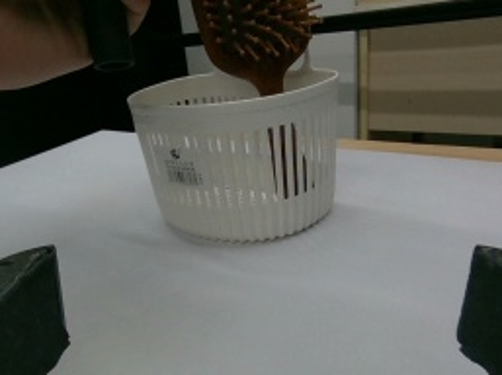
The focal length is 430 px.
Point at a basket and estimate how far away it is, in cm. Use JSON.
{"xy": [239, 163], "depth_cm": 27.6}
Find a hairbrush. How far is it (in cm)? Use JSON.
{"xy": [258, 34], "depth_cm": 28.0}
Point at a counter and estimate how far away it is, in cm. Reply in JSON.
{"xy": [249, 342], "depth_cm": 21.7}
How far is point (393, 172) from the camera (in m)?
0.388
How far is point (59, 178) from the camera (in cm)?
51.3
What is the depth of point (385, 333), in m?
0.210
